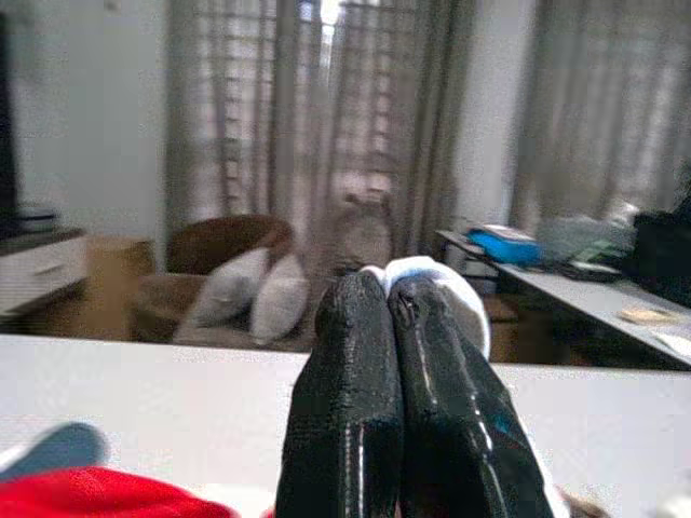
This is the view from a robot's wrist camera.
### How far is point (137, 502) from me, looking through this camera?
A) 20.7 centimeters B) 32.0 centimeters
A) 20.7 centimeters

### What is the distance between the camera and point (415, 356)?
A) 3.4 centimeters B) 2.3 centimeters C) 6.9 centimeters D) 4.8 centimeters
C) 6.9 centimeters

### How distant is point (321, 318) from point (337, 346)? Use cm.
1.6 centimeters.

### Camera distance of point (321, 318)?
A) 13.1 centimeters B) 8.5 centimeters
B) 8.5 centimeters

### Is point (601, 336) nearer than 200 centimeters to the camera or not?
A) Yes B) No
A) Yes

